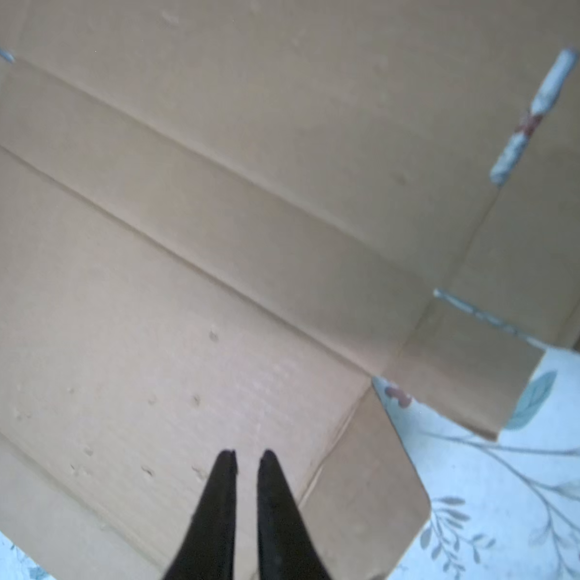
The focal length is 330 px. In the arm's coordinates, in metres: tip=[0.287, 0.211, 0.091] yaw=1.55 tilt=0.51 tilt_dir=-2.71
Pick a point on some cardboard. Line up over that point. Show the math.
Cardboard: at (159, 272)
Spot straight below the gripper: (280, 380)
Offset right in the image ≈ -0.069 m
Offset up in the image ≈ 0.055 m
Image right, in the arm's axes = (cos(yaw), sin(yaw)) = (cos(1.55), sin(1.55)) = (0.021, 1.000)
Image up, in the arm's axes = (-sin(yaw), cos(yaw)) = (-1.000, 0.021)
Move = offset right × image right + offset up × image up = -0.069 × (0.021, 1.000) + 0.055 × (-1.000, 0.021) = (-0.056, -0.068) m
Target = tip + move = (0.287, 0.211) + (-0.056, -0.068) = (0.231, 0.143) m
Distance to move = √((-0.056)² + (-0.068)²) = 0.088 m
Lined up before the move (within 0.02 m)? 0.088 ≥ 0.02, so no
